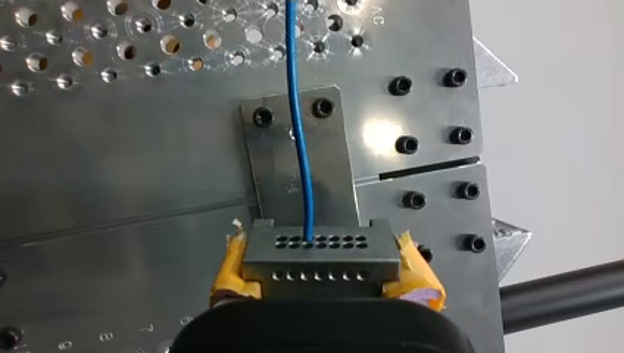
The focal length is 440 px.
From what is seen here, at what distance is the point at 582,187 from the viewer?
293 millimetres

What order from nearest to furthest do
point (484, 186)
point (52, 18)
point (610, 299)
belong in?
point (52, 18) < point (484, 186) < point (610, 299)

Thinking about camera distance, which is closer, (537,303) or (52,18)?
(52,18)

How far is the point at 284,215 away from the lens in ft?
0.738

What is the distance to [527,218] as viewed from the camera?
0.293 meters

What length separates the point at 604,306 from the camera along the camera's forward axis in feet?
0.972

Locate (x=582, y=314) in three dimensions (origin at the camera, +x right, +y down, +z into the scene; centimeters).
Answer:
(17.8, 8.3, 29.5)

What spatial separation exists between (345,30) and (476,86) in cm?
7.6

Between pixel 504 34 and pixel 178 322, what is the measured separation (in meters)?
0.245

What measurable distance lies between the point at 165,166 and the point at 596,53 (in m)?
0.264

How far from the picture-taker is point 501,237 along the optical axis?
0.875ft

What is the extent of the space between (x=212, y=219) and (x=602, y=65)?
0.254 m

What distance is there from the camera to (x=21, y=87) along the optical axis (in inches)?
8.03

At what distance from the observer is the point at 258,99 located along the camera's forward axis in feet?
0.713

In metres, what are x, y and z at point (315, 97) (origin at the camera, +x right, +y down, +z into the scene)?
(0.001, -0.045, 0.220)

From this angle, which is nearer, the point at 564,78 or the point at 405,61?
the point at 405,61

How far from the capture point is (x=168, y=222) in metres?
0.221

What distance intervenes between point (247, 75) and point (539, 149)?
7.48 inches

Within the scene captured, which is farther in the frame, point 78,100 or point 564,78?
point 564,78

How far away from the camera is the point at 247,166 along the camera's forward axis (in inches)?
8.79

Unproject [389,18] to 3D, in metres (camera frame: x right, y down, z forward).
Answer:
(0.038, -0.086, 0.225)

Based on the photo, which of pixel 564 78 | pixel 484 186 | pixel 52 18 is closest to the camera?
pixel 52 18

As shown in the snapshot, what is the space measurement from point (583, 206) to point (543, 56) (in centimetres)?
10.4
